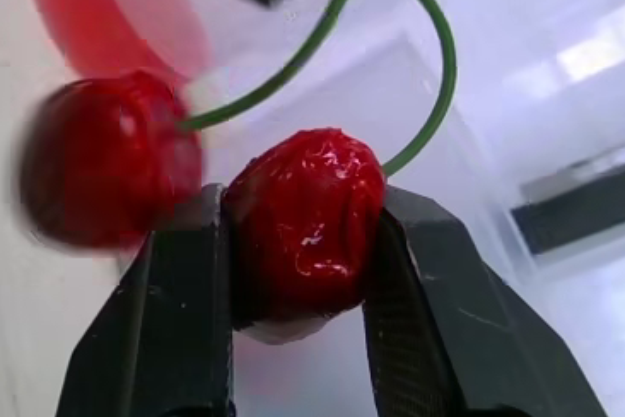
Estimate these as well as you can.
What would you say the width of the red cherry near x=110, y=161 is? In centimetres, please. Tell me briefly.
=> The real-world width of the red cherry near x=110, y=161 is close to 2.9cm.
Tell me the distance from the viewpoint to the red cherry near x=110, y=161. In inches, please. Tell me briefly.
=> The distance between the lens and the red cherry near x=110, y=161 is 3.6in.
